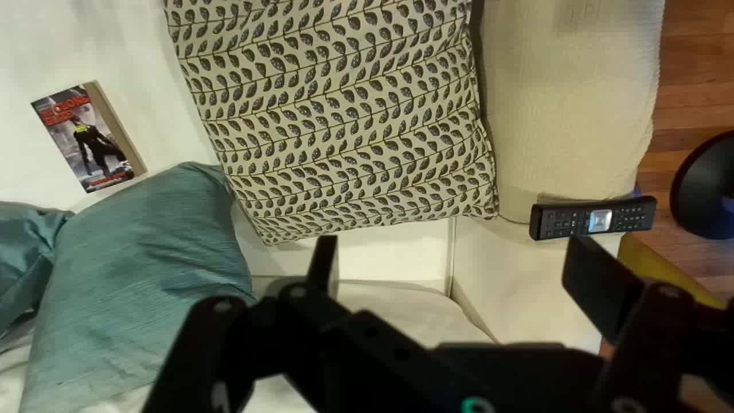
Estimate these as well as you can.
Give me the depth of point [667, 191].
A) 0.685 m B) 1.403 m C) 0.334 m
B) 1.403 m

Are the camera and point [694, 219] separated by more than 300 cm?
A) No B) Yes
A) No

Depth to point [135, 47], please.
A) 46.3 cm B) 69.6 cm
B) 69.6 cm

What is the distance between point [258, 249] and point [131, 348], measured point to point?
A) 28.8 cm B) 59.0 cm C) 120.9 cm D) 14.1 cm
A) 28.8 cm

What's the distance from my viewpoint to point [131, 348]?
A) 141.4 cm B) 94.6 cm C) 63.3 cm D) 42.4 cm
C) 63.3 cm

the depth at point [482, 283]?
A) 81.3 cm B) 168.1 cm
A) 81.3 cm

